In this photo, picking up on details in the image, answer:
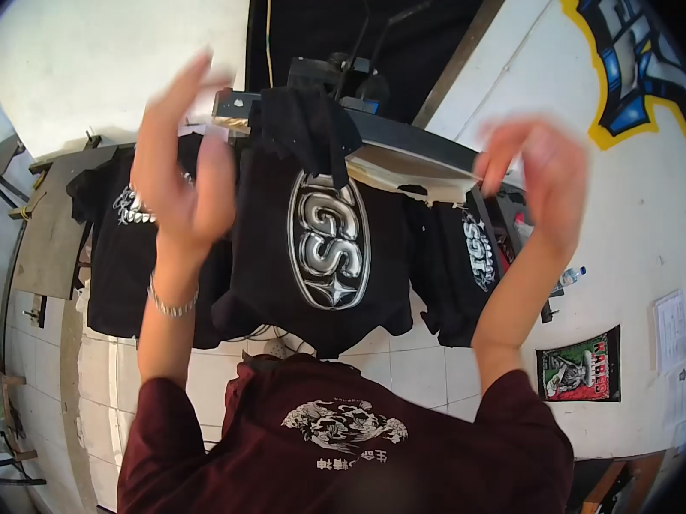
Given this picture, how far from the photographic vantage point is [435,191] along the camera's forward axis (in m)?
0.320

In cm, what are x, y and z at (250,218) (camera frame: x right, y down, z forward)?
(-20.3, -8.7, 55.7)

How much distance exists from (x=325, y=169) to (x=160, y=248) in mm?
173

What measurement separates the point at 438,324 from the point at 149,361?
0.736 metres

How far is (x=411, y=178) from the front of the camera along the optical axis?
13.25 inches

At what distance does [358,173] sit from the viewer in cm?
29.1

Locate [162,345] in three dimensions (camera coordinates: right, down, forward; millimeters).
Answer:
(-201, 101, 234)

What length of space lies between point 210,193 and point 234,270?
43.5cm

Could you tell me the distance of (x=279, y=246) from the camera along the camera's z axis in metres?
0.556

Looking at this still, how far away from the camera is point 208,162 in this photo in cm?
12.2

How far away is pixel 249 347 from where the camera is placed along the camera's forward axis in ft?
4.024

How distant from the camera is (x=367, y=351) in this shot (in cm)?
138.8

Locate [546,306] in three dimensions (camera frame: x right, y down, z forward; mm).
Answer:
(888, 211, 876)

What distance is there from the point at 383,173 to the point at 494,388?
0.310m

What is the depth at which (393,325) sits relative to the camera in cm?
67.2

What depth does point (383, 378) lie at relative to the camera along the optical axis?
1348 mm
